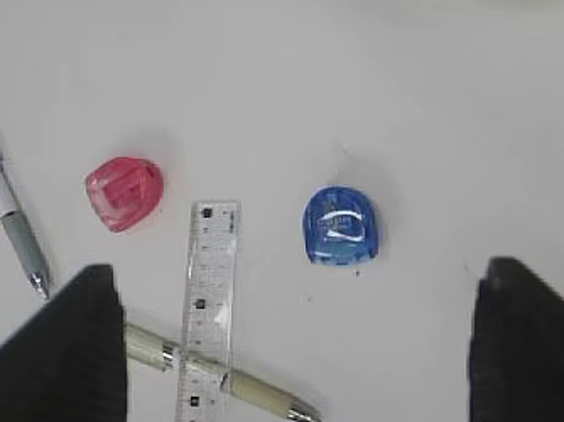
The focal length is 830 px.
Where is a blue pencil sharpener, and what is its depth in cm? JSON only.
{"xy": [340, 218], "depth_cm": 42.6}
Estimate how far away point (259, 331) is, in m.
0.451
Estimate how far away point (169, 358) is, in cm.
45.6
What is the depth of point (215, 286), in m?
0.459
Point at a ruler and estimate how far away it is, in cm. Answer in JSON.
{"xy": [213, 237], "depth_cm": 46.4}
